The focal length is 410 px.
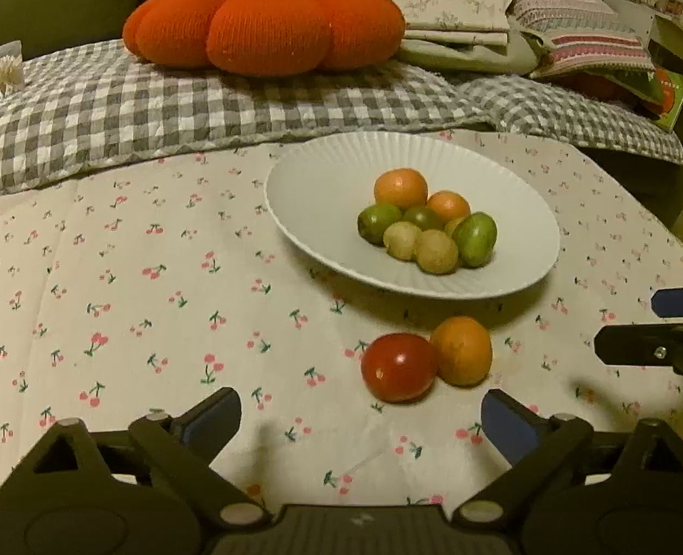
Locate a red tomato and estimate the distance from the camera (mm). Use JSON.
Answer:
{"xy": [398, 367], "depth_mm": 187}

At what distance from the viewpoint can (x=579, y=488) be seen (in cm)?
5.7

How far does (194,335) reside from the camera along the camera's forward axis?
22.0 cm

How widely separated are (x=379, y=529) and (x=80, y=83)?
506mm

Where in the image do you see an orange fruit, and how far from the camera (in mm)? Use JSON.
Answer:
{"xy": [461, 350], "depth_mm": 196}

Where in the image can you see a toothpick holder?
(2, 68)

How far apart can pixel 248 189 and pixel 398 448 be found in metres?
0.237

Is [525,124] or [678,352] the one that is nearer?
[678,352]

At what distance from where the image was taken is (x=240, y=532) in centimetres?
5.6

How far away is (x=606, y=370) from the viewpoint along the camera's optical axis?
0.220 meters

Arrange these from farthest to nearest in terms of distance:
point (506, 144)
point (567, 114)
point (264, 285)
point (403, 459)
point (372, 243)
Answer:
point (567, 114), point (506, 144), point (372, 243), point (264, 285), point (403, 459)

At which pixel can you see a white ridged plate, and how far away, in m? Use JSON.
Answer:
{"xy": [323, 203], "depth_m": 0.293}

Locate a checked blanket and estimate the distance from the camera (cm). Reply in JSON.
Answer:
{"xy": [147, 110], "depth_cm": 35.1}

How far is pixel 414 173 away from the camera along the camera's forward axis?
29.8 cm

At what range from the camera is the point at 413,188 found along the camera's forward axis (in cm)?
29.2

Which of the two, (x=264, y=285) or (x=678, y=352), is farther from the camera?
(x=264, y=285)

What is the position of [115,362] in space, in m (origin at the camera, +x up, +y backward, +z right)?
(-0.046, -0.200, -0.127)

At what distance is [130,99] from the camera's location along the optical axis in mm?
350

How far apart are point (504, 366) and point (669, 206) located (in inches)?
36.93

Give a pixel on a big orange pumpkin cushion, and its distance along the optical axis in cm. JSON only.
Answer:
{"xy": [262, 23], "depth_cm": 34.1}

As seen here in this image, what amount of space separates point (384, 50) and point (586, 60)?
0.405 meters

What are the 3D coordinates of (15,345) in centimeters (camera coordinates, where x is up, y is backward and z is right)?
(-3.9, -19.5, -20.9)

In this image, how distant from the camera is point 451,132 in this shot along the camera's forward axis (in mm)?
427
